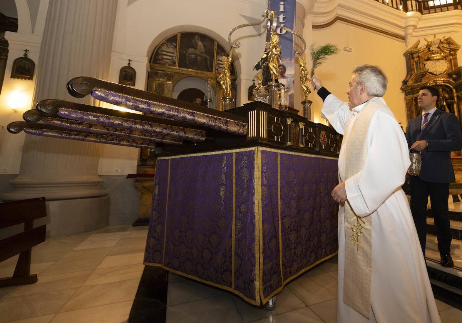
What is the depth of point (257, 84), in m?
2.545
